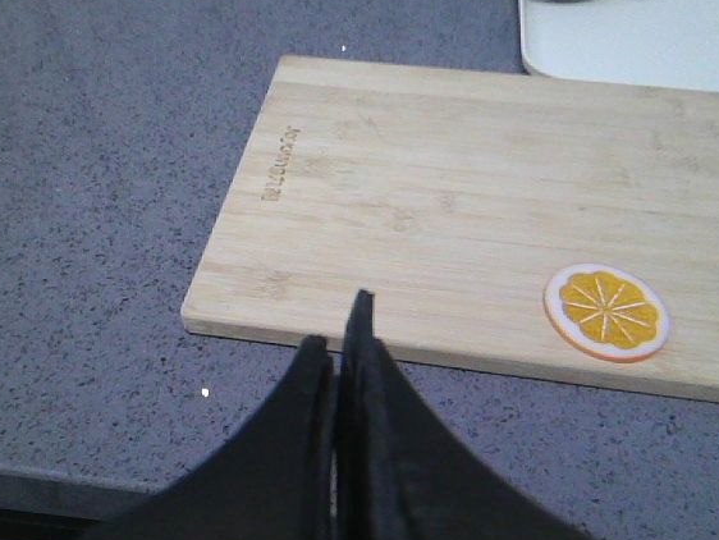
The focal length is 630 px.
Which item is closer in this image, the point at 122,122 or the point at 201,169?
the point at 201,169

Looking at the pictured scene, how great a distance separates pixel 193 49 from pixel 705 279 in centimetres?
39.8

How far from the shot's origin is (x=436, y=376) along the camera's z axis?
30.8 centimetres

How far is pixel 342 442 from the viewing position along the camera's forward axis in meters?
0.114

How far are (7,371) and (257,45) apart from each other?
316mm

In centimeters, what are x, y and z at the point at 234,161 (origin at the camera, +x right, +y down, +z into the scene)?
(-8.2, -7.1, 40.9)

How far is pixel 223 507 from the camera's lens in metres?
0.065

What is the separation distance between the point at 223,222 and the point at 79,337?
0.094m

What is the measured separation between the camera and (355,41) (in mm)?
509

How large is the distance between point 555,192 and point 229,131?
0.220 m

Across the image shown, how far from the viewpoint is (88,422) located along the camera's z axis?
28.9 centimetres

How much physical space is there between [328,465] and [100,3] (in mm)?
566

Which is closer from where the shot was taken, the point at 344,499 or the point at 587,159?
the point at 344,499

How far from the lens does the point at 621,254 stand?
340 mm

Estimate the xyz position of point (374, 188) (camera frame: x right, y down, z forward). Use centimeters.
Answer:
(0.9, -4.8, 37.0)

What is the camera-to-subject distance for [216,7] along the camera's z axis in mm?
541

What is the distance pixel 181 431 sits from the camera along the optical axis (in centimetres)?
28.7

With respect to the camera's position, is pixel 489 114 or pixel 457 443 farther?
pixel 489 114

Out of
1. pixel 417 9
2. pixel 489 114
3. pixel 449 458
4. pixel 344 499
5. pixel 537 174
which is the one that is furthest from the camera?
pixel 417 9

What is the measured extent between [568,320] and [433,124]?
0.168 metres

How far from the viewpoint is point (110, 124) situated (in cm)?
43.2

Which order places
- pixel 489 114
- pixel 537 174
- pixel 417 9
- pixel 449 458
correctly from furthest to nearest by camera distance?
pixel 417 9 → pixel 489 114 → pixel 537 174 → pixel 449 458

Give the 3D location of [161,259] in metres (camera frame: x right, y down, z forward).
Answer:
(-0.112, -0.006, 0.353)
